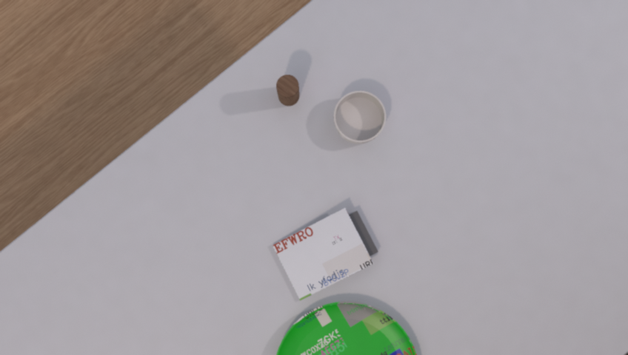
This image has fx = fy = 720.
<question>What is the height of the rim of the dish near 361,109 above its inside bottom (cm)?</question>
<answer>2</answer>
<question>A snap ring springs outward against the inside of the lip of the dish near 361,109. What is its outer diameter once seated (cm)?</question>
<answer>6</answer>
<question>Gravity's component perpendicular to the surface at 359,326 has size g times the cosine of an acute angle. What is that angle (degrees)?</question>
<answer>0</answer>
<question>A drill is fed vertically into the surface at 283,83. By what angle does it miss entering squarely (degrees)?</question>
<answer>0</answer>
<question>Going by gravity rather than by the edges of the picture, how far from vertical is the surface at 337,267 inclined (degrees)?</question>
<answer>81</answer>
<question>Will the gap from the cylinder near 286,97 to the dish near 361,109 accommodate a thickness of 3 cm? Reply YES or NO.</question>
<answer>YES</answer>
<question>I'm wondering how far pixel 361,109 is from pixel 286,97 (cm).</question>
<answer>10</answer>
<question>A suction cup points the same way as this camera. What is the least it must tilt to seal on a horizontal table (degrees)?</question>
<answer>7</answer>
